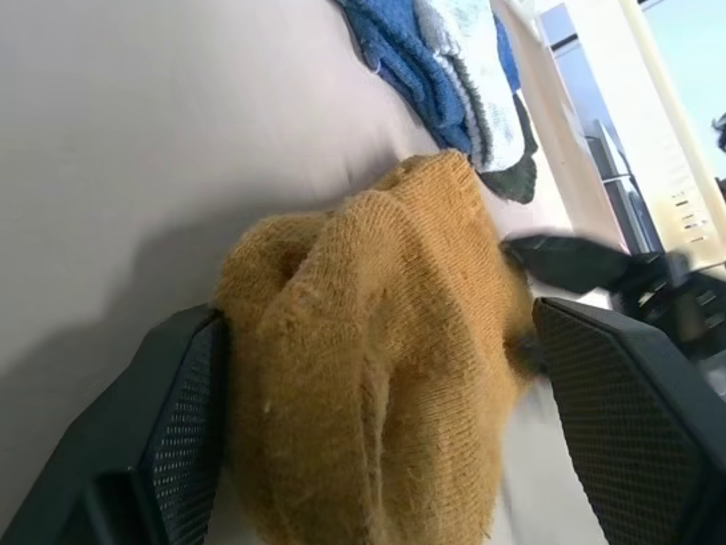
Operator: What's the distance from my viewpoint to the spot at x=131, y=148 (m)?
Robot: Depth: 0.100 m.
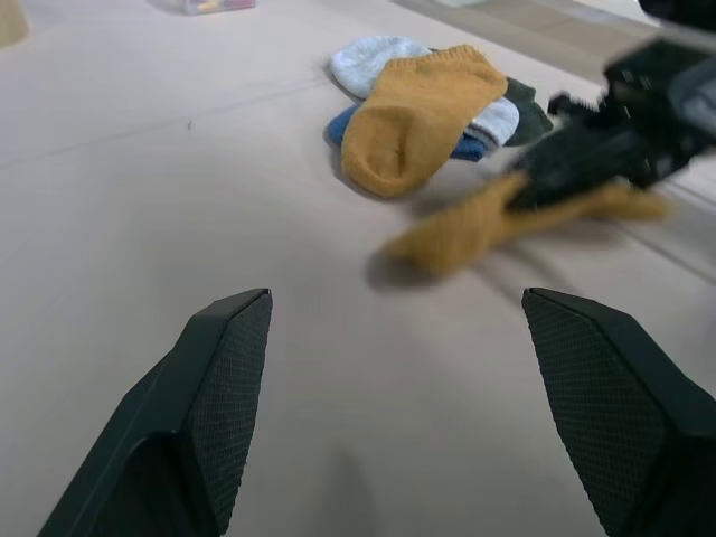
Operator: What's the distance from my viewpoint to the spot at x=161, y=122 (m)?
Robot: Depth: 0.301 m.
